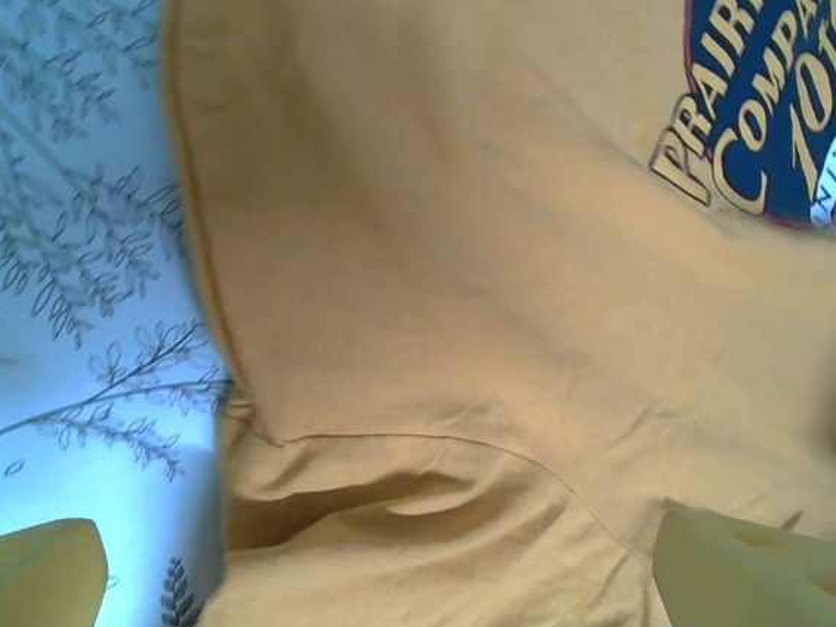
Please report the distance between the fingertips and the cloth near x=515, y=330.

My estimate: 109 millimetres.

